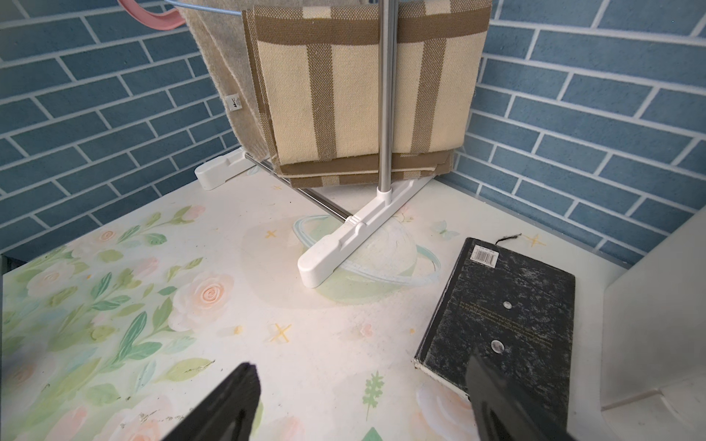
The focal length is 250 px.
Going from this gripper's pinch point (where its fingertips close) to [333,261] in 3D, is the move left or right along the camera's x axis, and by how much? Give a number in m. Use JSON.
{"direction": "left", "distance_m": 0.036}

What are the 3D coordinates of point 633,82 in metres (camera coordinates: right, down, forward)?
(0.343, -0.170, 0.307)

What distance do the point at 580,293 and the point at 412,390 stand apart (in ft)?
0.928

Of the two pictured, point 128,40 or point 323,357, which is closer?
point 323,357

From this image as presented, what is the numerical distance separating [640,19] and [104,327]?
78.0 centimetres

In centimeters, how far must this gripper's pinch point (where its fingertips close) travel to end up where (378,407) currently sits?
23.1

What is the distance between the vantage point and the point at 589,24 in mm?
307

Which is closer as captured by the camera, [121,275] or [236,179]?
[121,275]

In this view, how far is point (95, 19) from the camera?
42.9cm

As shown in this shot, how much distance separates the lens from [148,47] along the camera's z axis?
487 millimetres

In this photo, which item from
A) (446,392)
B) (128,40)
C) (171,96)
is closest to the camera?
(446,392)

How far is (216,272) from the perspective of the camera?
41.5cm

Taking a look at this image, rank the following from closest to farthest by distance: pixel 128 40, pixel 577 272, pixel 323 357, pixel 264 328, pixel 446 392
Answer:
pixel 446 392 → pixel 323 357 → pixel 264 328 → pixel 577 272 → pixel 128 40

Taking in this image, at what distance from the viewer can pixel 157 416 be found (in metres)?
0.284

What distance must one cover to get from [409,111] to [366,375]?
33.0cm

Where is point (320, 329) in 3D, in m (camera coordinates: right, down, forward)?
(-0.049, 0.130, 0.342)

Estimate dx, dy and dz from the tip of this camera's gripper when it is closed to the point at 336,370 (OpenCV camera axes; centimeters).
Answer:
(-2.6, 11.4, 21.2)

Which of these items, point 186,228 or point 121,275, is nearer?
point 121,275

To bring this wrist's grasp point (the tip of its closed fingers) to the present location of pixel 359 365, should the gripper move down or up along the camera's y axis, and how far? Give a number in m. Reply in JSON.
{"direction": "down", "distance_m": 0.108}

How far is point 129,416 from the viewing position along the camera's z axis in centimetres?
28.6

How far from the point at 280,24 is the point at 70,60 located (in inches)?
17.88

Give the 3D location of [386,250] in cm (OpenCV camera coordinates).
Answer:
(5.2, 3.5, 42.6)

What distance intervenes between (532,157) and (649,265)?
0.696 ft

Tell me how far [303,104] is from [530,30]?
1.088ft

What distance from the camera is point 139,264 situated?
0.438 m

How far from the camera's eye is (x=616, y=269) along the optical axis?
0.386m

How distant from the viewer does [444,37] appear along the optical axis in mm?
301
